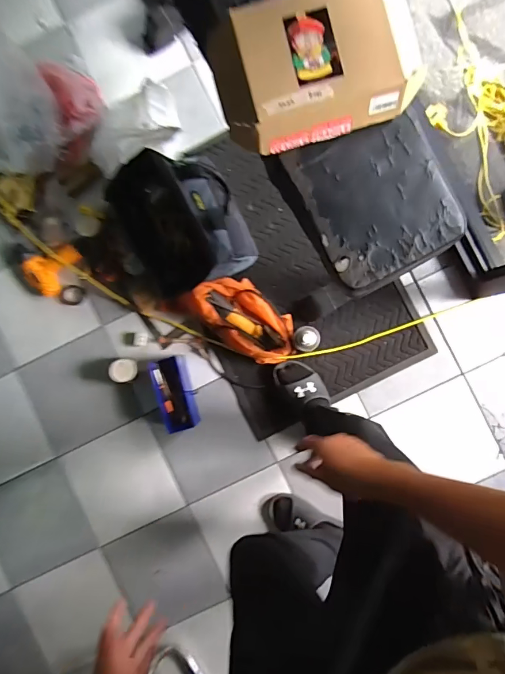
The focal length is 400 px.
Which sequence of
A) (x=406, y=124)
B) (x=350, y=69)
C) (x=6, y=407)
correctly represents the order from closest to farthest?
(x=350, y=69)
(x=406, y=124)
(x=6, y=407)

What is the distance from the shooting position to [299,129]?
71.7 centimetres

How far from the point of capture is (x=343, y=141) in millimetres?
766

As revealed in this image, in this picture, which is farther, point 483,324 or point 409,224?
point 483,324

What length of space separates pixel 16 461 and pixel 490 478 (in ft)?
4.708

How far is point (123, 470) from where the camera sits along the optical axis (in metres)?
1.227

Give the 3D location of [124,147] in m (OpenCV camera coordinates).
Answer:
(-0.360, -0.533, 1.131)

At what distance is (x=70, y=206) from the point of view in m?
1.224

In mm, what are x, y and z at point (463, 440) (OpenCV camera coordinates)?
(619, 302, 1177)

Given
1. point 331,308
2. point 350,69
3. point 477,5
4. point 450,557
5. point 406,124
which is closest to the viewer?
point 450,557

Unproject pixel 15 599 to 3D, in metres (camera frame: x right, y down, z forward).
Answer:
(-0.733, 0.809, 1.241)

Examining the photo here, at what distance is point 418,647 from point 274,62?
2.840 ft

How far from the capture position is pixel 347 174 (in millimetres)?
759

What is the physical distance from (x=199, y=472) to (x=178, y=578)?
291mm

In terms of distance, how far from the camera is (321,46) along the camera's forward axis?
2.243 feet

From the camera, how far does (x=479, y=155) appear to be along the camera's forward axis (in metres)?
1.351

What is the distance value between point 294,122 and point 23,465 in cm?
124.7

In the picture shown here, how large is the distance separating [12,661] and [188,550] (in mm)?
662

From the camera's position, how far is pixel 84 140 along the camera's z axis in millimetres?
1199

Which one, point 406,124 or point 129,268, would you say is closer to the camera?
point 406,124

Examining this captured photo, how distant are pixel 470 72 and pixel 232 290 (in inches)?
45.75

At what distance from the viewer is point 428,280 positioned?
116.8 centimetres

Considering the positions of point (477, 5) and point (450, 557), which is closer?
point (450, 557)
